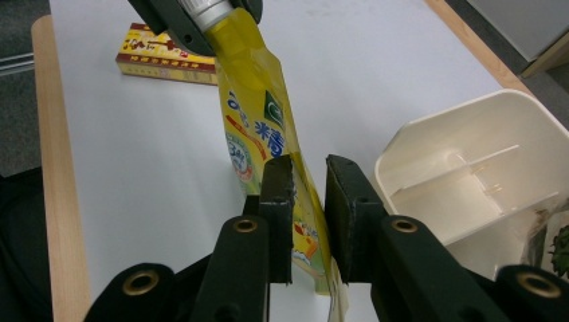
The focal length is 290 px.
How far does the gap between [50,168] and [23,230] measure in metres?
0.11

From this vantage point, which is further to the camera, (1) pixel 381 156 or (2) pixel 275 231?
(1) pixel 381 156

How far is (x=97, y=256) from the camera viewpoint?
244 millimetres

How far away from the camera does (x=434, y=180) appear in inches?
9.55

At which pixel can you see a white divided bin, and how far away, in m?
[470,181], 0.299 m

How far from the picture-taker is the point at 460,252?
0.27 m

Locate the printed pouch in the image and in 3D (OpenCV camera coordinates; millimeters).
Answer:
(259, 114), at (-10, -21, 131)

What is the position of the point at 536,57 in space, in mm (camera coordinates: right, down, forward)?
(1019, -422, 1164)

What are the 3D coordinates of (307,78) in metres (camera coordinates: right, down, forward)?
(0.030, -0.100, 0.350)

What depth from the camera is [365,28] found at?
0.40m

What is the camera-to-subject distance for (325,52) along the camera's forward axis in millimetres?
371

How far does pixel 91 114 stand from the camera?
30.3cm

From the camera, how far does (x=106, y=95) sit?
314 millimetres

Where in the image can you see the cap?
(204,11)

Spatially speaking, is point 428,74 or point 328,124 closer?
point 328,124

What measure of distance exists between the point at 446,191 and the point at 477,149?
51 mm

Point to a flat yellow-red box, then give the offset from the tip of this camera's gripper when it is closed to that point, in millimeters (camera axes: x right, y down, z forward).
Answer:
(167, 61), offset (-135, -118, 202)

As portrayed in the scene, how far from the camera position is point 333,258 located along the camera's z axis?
9.0 centimetres

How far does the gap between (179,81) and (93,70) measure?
0.10 meters

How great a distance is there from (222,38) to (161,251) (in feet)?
0.66

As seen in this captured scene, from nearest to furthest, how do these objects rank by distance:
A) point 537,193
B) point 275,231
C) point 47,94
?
point 275,231 < point 537,193 < point 47,94
